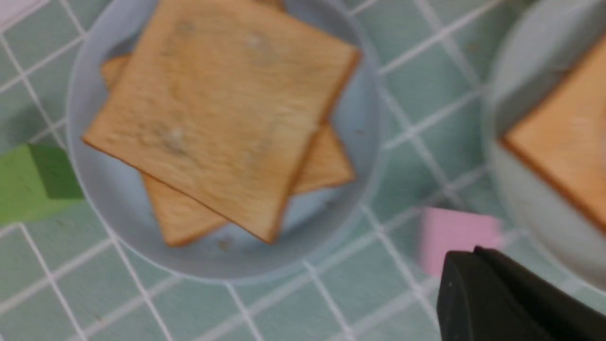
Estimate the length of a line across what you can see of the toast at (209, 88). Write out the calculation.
Actual size ~ 11.2 cm
Endpoints: (136, 48), (311, 145)
Size in the image = sqrt((311 - 136)**2 + (145 - 48)**2) = 200 px
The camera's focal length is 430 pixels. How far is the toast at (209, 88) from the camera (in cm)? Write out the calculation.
Depth = focal length * actual size / size in the image = 430 * 11.2 / 200 = 24.1 cm
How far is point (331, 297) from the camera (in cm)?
25.7
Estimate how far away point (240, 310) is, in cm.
26.1
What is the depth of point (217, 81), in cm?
23.9
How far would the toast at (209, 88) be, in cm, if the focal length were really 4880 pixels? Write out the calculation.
Depth = focal length * actual size / size in the image = 4880 * 11.2 / 200 = 273.3 cm
